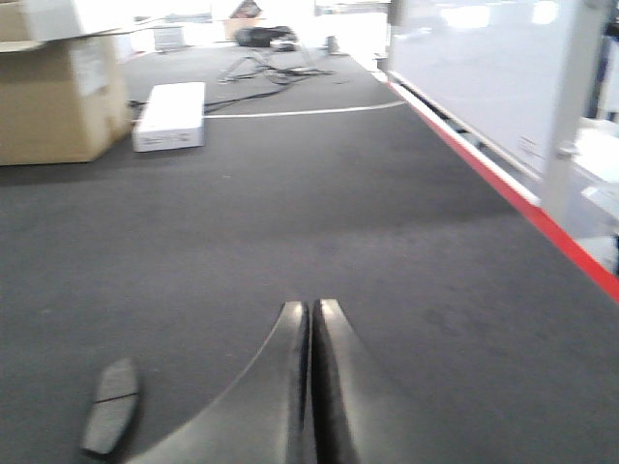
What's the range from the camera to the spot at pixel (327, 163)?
Approx. 94 centimeters
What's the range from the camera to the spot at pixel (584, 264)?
Approx. 56 centimeters
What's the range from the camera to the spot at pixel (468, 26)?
Approx. 101 centimeters
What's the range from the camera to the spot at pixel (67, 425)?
Approx. 39 centimeters
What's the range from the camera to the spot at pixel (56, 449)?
Approx. 37 centimeters
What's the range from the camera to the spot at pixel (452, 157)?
Approx. 92 centimeters
